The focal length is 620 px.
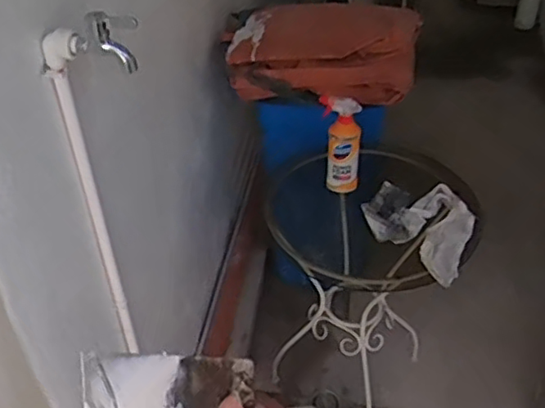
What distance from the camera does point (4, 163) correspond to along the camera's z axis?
73.7 centimetres

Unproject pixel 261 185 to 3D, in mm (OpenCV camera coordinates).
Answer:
(-33, -55, 1796)

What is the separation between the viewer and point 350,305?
6.912ft

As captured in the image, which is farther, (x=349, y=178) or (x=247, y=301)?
(x=247, y=301)

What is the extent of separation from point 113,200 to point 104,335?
20.58 inches

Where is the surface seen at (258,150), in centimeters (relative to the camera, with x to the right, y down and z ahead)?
(-3.9, -15.1, 172.6)

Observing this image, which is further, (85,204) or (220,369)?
(85,204)

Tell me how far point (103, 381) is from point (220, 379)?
6.5cm

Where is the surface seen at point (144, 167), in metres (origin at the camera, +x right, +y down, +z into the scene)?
(-0.321, -0.092, 1.525)

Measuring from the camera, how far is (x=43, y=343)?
88.8 centimetres

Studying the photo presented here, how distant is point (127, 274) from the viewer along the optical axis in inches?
63.14

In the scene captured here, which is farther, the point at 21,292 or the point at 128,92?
the point at 128,92

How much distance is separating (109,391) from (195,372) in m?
0.048

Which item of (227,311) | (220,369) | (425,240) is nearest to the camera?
(220,369)

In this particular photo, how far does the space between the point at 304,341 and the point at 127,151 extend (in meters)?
0.742

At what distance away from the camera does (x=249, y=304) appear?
188.0 cm

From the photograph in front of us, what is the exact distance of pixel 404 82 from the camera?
1.513 m

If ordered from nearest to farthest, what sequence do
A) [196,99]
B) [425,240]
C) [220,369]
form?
1. [220,369]
2. [425,240]
3. [196,99]

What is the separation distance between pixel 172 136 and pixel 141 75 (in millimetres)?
194

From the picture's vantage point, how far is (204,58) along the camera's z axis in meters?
1.584

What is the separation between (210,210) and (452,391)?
0.994m

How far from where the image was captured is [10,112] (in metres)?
0.730

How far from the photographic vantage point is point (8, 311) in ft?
2.593
